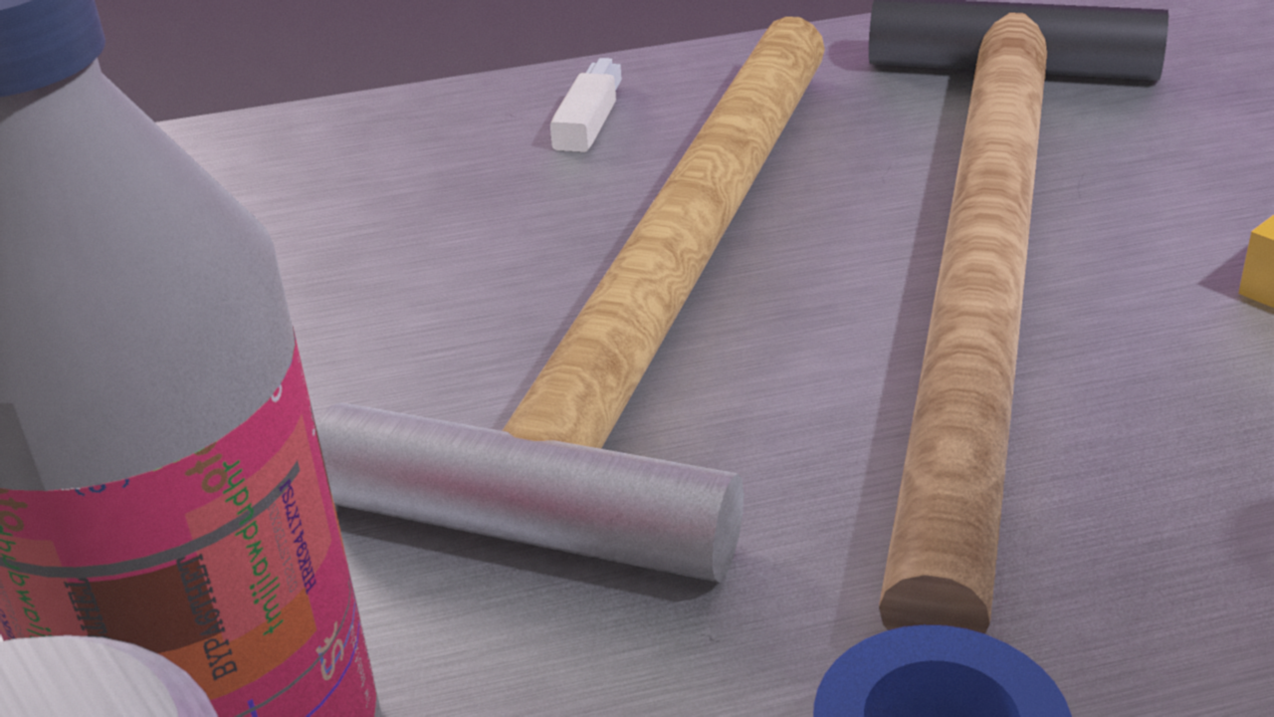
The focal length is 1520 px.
Operator: camera to the hammer at (596, 378) distance pls
Measure in centimeters.
Robot: 40.9 cm.
Operator: The spot at (989, 377) vs the plug at (585, 107): is the first one farther from the camera? (Y/N)
Robot: N.
Operator: From the camera's viewpoint, is the spot at (613, 638) closer in than the spot at (129, 91)? (Y/N)
Robot: Y.
Operator: How distant is the plug at (585, 107) from the spot at (129, 91)? Measure in centimeters.
Robot: 231.2 cm.
Operator: What's the distance to the spot at (884, 547) from the camera position? Measure in centimeters.
Robot: 38.3 cm.
Operator: closer to camera: the spot at (606, 315) or the spot at (141, 107)?
Robot: The spot at (606, 315).
Operator: Say how far the spot at (989, 377) is from the hammer at (596, 378). Measure in centimeters.
Robot: 10.4 cm.
